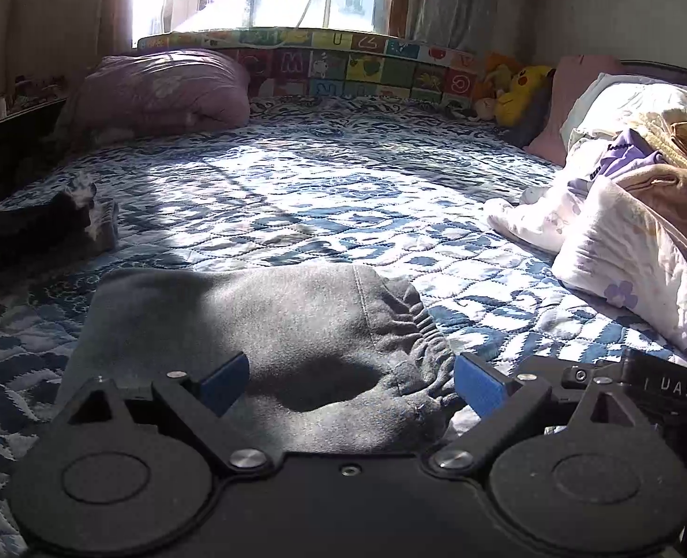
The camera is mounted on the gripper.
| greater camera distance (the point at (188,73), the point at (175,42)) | The point at (175,42) |
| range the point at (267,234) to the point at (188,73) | 35.9 inches |
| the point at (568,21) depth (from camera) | 43.1 inches |
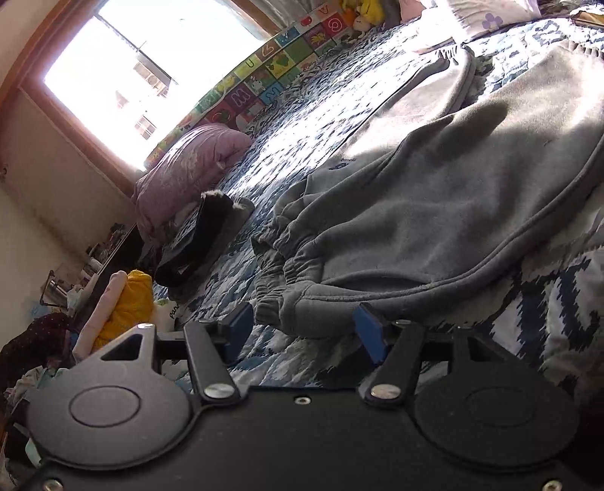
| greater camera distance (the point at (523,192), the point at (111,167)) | The point at (111,167) |
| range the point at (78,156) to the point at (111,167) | 12.3 inches |
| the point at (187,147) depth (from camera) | 48.4 inches |
